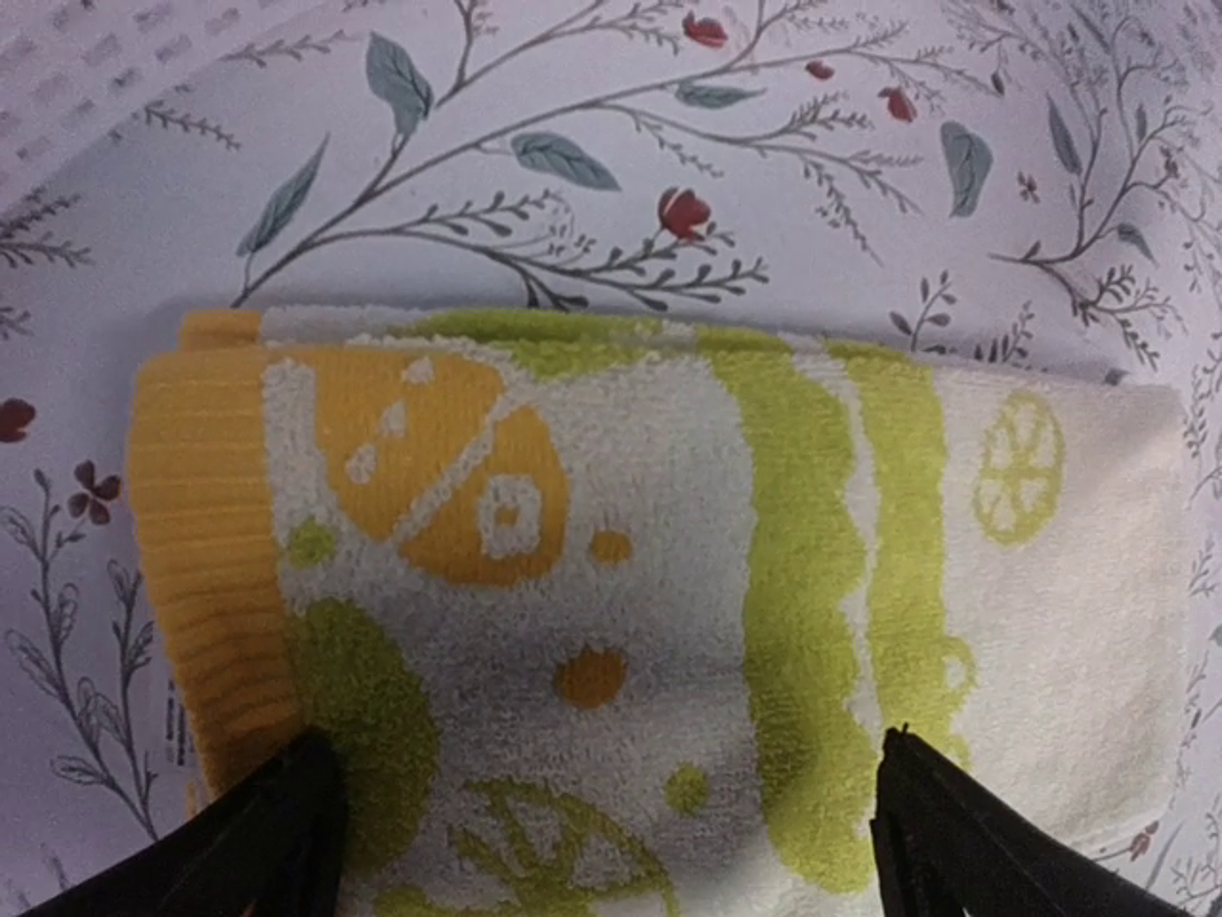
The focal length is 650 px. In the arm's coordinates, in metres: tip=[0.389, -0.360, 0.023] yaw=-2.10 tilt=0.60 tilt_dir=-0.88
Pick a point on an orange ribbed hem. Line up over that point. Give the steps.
Orange ribbed hem: at (197, 453)
Where the gripper would land: (601, 769)
Offset right in the image ≈ -0.058 m
Offset up in the image ≈ 0.048 m
Image right, in the arm's axes = (cos(yaw), sin(yaw)) = (cos(-2.10), sin(-2.10)) = (-0.505, -0.863)
Image up, in the arm's axes = (-sin(yaw), cos(yaw)) = (0.863, -0.505)
Move = offset right * image right + offset up * image up = -0.058 * (-0.505, -0.863) + 0.048 * (0.863, -0.505) = (0.071, 0.026) m
New position = tip + move = (0.389, -0.360) + (0.071, 0.026) = (0.460, -0.334) m
Length of the move = sqrt(0.071^2 + 0.026^2) = 0.076 m
Lined up to begin with (within 0.02 m)? 0.076 >= 0.02, so no
